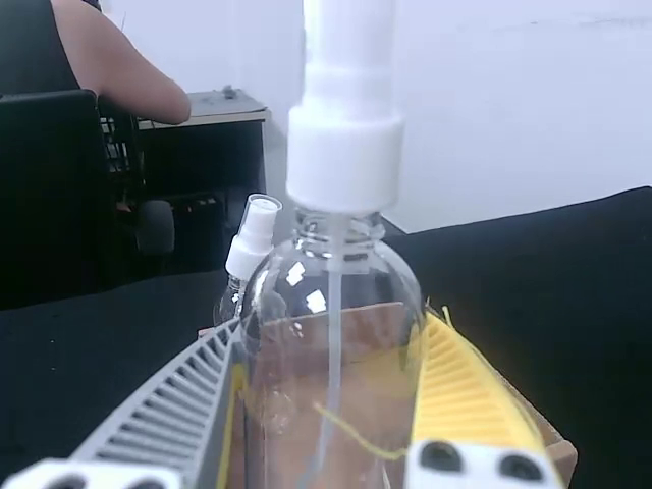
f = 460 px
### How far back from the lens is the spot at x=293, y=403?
10.1 centimetres

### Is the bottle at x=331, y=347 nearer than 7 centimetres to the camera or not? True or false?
False

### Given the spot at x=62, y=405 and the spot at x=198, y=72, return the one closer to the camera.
The spot at x=62, y=405

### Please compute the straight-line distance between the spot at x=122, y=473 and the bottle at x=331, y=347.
4.4 centimetres

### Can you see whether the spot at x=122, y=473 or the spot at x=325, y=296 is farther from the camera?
The spot at x=325, y=296

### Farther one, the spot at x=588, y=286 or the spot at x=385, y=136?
The spot at x=588, y=286

